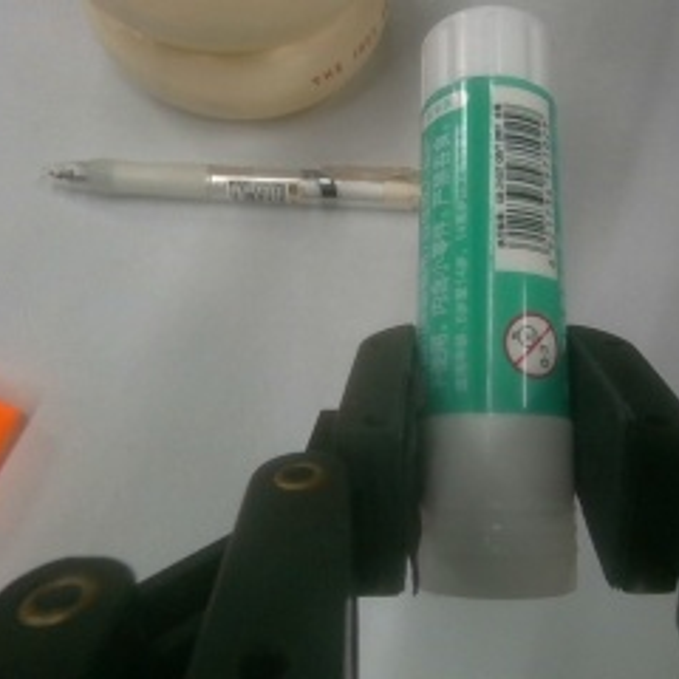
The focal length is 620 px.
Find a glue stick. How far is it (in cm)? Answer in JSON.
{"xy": [496, 505], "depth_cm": 7.9}
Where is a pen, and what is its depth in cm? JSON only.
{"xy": [338, 185], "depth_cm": 20.7}
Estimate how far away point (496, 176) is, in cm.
8.8
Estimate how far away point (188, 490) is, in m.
0.183
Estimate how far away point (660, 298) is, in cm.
21.8
